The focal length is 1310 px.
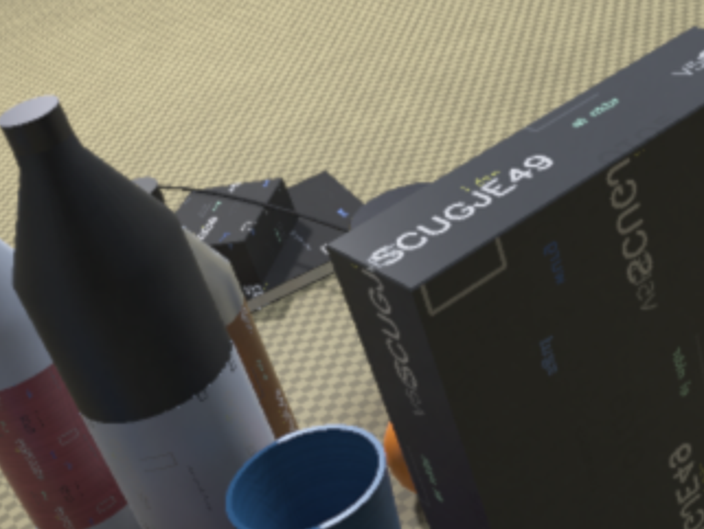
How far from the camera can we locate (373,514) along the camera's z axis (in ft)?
2.11

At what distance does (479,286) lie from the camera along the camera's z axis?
45.0 cm

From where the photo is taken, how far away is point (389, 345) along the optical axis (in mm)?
477

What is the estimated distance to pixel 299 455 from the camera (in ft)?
2.31

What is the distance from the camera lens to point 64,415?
775mm

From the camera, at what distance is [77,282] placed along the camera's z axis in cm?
63.7

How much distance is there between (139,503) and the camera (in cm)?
71.3
